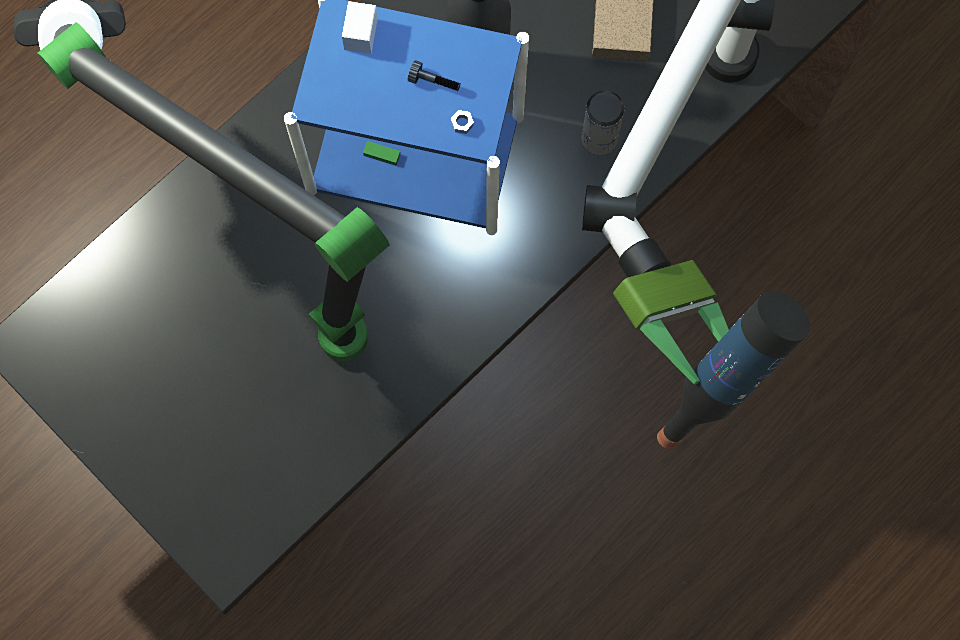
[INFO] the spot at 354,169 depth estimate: 2.62 metres
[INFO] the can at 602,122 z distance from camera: 2.51 metres
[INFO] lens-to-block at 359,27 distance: 2.32 metres
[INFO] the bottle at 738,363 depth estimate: 2.28 metres
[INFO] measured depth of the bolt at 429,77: 2.33 metres
